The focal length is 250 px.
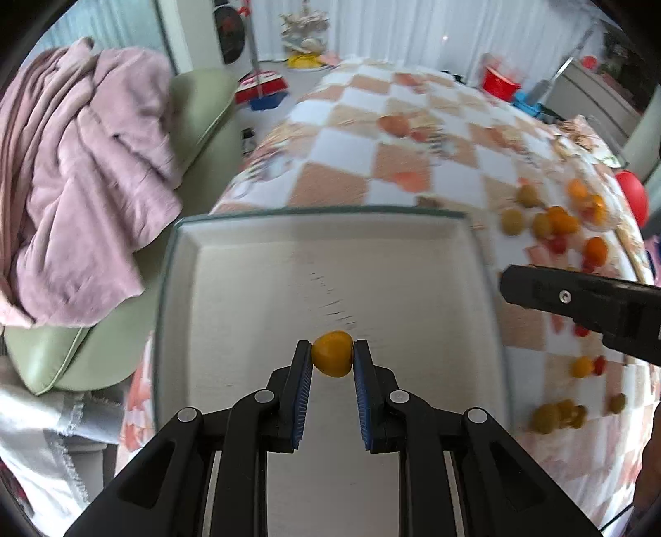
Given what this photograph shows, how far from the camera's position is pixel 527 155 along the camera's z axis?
10.81 inches

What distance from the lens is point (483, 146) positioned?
0.269m

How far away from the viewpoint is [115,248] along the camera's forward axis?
11.89 inches

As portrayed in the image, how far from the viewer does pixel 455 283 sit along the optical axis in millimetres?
179

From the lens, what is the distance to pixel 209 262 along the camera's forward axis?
176 mm

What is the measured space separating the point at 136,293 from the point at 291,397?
446 mm

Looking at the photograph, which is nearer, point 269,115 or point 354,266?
point 354,266

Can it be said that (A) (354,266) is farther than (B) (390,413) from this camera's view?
Yes

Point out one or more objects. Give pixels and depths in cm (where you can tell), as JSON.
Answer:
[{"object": "pink blanket", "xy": [79, 165]}, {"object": "small yellow tomato", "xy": [333, 353], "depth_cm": 11.2}, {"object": "green chair", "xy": [203, 108], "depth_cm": 47.6}, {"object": "red bucket", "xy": [500, 85]}, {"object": "white tray", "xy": [256, 289], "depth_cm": 17.1}]

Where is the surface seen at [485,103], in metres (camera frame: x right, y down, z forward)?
(0.293, -0.344, 0.334)

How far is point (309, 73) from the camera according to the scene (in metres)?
1.479

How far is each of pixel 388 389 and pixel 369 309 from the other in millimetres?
88

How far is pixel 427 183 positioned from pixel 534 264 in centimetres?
13.8

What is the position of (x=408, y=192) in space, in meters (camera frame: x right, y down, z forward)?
(0.072, -0.084, 0.223)

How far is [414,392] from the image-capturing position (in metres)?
0.149

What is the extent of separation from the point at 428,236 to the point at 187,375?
8.13 inches

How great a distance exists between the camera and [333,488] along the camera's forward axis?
0.123 metres

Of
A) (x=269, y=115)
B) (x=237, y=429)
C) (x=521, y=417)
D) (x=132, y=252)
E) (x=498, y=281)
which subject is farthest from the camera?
(x=269, y=115)
